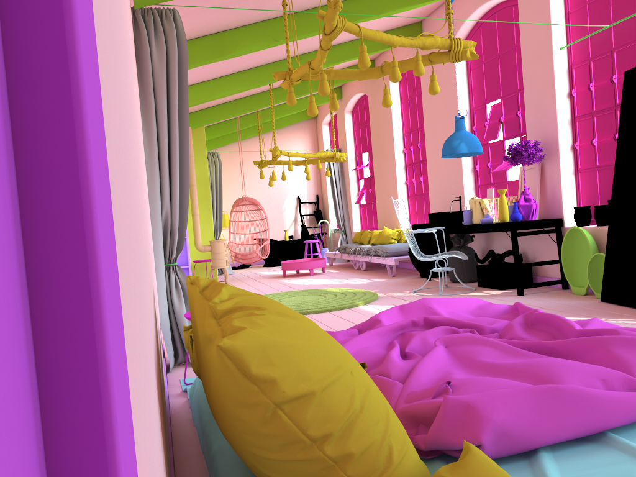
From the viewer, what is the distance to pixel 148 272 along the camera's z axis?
1.38 m

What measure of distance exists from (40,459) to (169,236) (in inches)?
167

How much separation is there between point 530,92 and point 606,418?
5.69 meters

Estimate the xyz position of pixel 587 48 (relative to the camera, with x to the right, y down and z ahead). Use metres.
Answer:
(2.94, -2.14, 6.00)

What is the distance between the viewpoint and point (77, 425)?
0.59 feet

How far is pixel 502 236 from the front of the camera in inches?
292

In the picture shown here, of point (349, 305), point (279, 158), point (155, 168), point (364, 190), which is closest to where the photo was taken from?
point (155, 168)

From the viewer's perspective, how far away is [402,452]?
1.40 metres

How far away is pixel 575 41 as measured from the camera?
19.7 feet

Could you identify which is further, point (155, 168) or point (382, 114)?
point (382, 114)

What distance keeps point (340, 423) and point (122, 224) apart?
98 cm

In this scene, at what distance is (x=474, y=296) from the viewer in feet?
20.7

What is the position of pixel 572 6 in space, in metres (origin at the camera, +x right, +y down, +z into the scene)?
(2.84, -2.67, 6.16)

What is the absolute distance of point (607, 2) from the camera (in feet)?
18.7

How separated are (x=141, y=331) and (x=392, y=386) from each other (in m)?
1.53

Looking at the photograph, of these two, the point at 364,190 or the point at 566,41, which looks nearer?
the point at 566,41

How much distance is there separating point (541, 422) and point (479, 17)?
730 centimetres

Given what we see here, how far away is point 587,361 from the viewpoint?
212 centimetres

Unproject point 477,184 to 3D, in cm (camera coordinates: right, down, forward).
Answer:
(239, -91, 823)

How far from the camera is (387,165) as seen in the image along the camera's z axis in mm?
10765

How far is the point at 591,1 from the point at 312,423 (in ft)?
20.5

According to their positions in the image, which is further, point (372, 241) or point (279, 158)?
point (279, 158)

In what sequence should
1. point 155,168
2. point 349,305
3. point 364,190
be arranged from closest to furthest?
point 155,168, point 349,305, point 364,190
